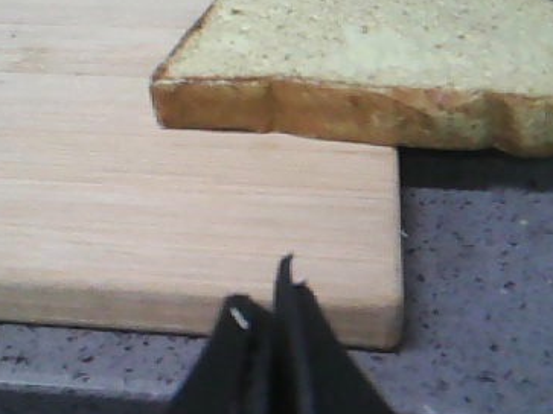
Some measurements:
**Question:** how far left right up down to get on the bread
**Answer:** Right 1.5 in and up 0.4 in.

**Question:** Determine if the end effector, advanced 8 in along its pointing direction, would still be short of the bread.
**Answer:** No.

